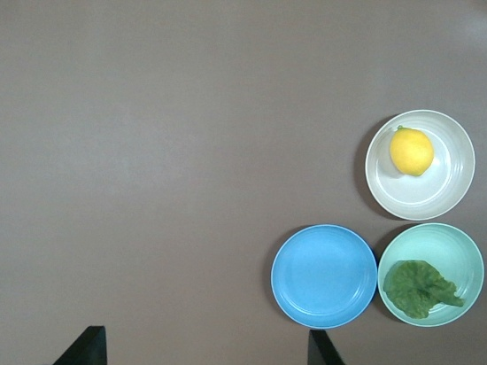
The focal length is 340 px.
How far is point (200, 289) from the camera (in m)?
0.669
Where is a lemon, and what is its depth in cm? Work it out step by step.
Pixel: (413, 152)
Endpoints: (406, 174), (417, 129)
Span in the image = √((417 - 406)² + (174 - 129)²) = 46 px
Real span ≈ 7.7 cm
Depth = focal length × real span / span in the image = 340 × 7.7 / 46 = 56.9 cm
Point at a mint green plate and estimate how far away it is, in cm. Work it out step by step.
Pixel: (437, 244)
Endpoints: (378, 275), (483, 275)
Span in the image = 483 - 378 = 105 px
Real span ≈ 19.6 cm
Depth = focal length × real span / span in the image = 340 × 19.6 / 105 = 63.5 cm
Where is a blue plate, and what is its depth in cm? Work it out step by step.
Pixel: (324, 269)
Endpoints: (271, 276), (376, 276)
Span in the image = 376 - 271 = 105 px
Real span ≈ 19.8 cm
Depth = focal length × real span / span in the image = 340 × 19.8 / 105 = 64.1 cm
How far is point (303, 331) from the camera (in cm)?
67.4
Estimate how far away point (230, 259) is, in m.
0.662
